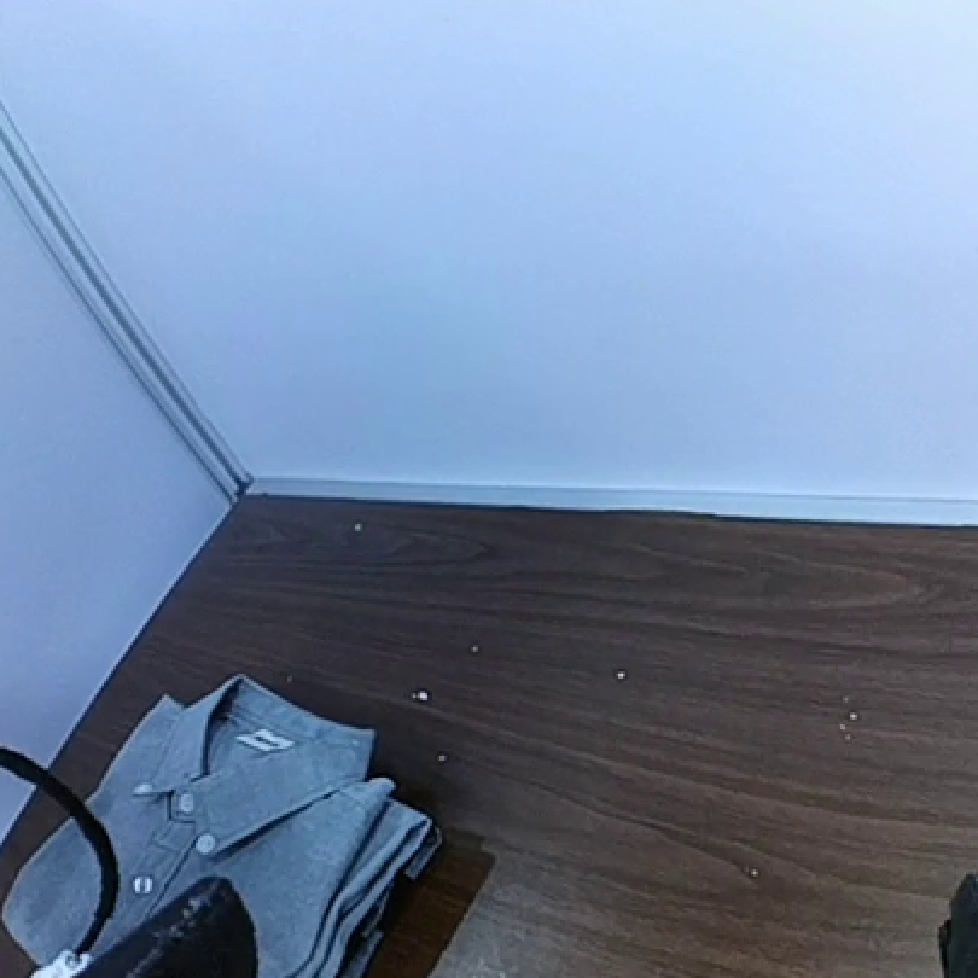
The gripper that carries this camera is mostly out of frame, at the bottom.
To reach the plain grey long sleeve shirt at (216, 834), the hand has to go left.
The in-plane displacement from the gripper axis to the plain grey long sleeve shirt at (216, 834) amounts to 0.211 m left and 0.244 m down.
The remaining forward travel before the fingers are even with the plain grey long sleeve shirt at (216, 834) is 0.229 m.
